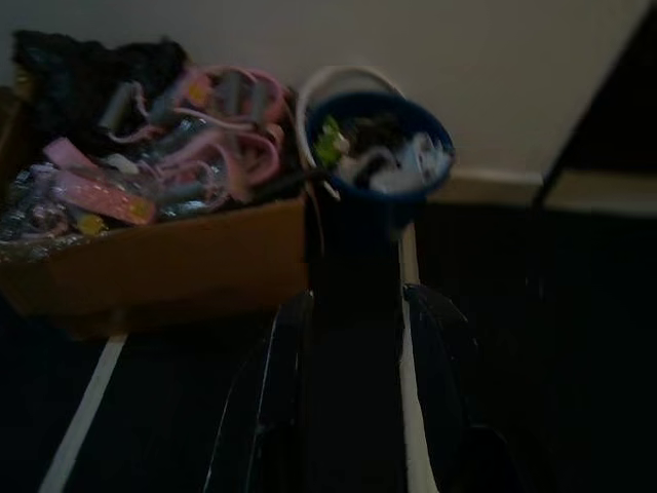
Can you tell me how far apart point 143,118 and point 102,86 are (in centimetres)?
9.6

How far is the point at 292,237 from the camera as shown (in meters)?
0.74

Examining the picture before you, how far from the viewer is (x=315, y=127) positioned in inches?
32.83

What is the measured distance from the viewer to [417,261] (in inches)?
39.99

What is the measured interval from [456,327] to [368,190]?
28.25 inches

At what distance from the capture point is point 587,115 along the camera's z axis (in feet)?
3.03

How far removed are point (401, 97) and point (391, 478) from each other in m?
0.74

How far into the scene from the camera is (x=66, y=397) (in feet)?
2.64

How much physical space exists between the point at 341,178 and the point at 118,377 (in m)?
0.59

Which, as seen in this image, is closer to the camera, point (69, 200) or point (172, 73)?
point (69, 200)

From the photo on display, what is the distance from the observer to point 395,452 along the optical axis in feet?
2.49

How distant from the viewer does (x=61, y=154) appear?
2.192 ft

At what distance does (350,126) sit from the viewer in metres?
0.86

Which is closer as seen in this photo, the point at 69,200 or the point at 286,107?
the point at 69,200

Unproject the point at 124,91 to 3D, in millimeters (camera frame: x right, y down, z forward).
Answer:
(-369, -269, 758)

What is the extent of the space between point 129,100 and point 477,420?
0.84 meters

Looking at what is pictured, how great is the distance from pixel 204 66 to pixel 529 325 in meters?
0.89

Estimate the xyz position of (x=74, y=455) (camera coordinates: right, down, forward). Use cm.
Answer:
(-45.1, 38.0, 74.5)

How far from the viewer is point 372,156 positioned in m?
0.83

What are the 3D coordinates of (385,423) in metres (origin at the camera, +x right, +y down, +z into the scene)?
(0.106, 0.343, 0.789)
